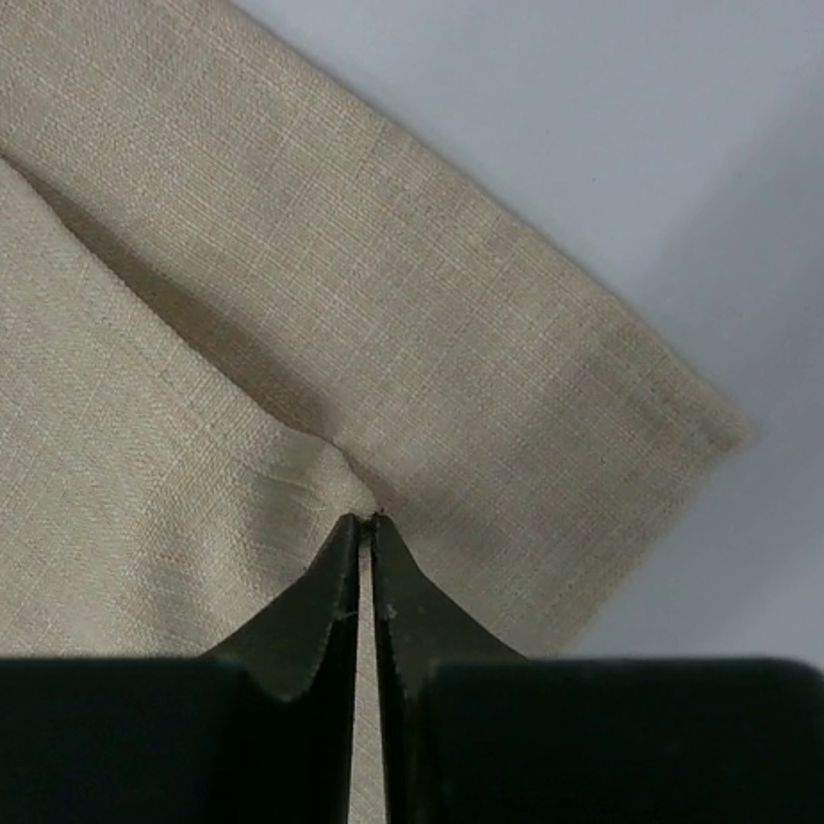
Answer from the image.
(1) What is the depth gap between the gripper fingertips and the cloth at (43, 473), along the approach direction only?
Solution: Roughly 1.6 cm.
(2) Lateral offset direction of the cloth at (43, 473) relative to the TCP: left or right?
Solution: Left.
